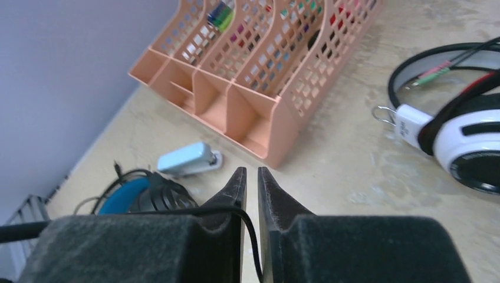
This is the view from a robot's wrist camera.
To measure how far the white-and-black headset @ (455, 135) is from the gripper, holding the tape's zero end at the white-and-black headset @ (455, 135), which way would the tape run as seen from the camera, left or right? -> left
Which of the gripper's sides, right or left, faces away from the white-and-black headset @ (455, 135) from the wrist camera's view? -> left
